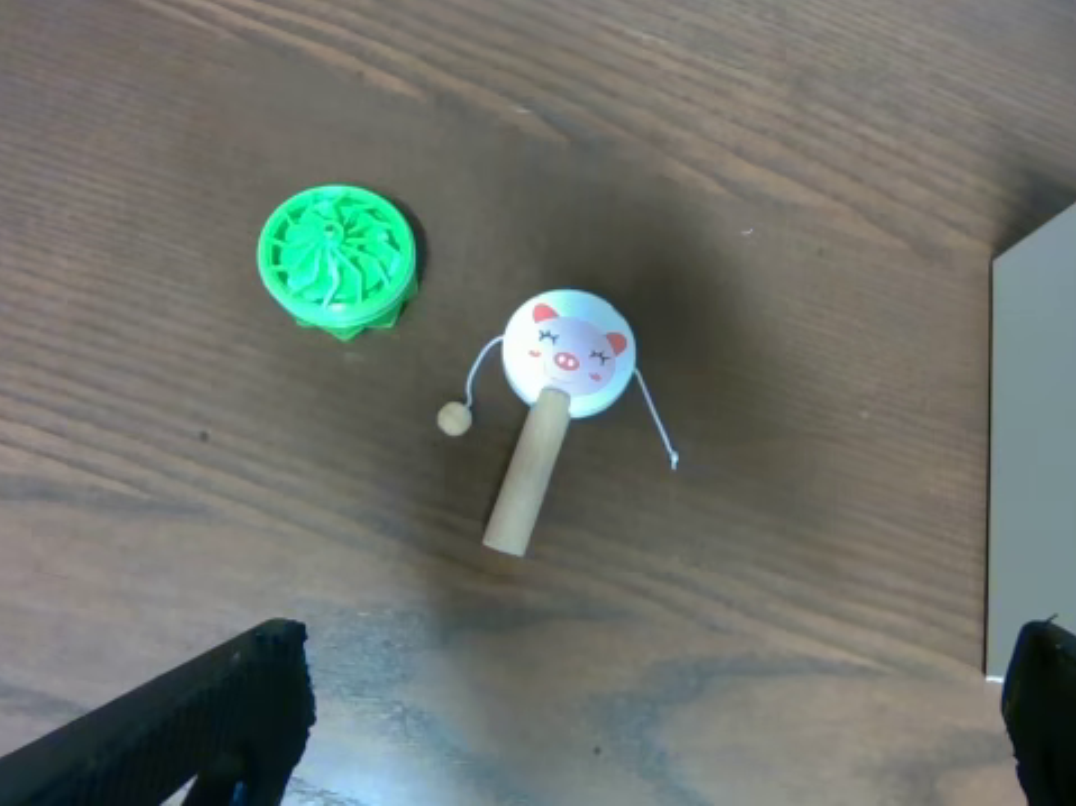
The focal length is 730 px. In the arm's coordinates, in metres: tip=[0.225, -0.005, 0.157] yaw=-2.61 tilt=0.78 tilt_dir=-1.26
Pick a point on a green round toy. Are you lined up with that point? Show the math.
Green round toy: pixel (335, 241)
Where the gripper would land, going straight down: (537, 641)
Error right in the image ≈ -0.078 m
Error up in the image ≈ 0.129 m
Image right, in the arm's axes = (cos(yaw), sin(yaw)) = (cos(-2.61), sin(-2.61)) = (-0.862, -0.507)
Image up, in the arm's axes = (-sin(yaw), cos(yaw)) = (0.507, -0.862)
Move = error right · image right + error up · image up = -0.078 · (-0.862, -0.507) + 0.129 · (0.507, -0.862) = (0.133, -0.072) m
Goal = tip + move = (0.225, -0.005) + (0.133, -0.072) = (0.358, -0.077) m
Length of the move = √(0.133² + (-0.072)²) = 0.151 m
Lined up (within 0.02 m)? 0.151 ≥ 0.02, so no
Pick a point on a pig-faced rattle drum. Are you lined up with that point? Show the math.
Pig-faced rattle drum: pixel (569, 346)
Where the gripper would land, going straight down: (537, 641)
Error right in the image ≈ 0.005 m
Error up in the image ≈ 0.105 m
Image right, in the arm's axes = (cos(yaw), sin(yaw)) = (cos(-2.61), sin(-2.61)) = (-0.862, -0.507)
Image up, in the arm's axes = (-sin(yaw), cos(yaw)) = (0.507, -0.862)
Move = error right · image right + error up · image up = 0.005 · (-0.862, -0.507) + 0.105 · (0.507, -0.862) = (0.049, -0.093) m
Goal = tip + move = (0.225, -0.005) + (0.049, -0.093) = (0.274, -0.098) m
Length of the move = √(0.049² + (-0.093)²) = 0.105 m
Lined up (within 0.02 m)? 0.105 ≥ 0.02, so no
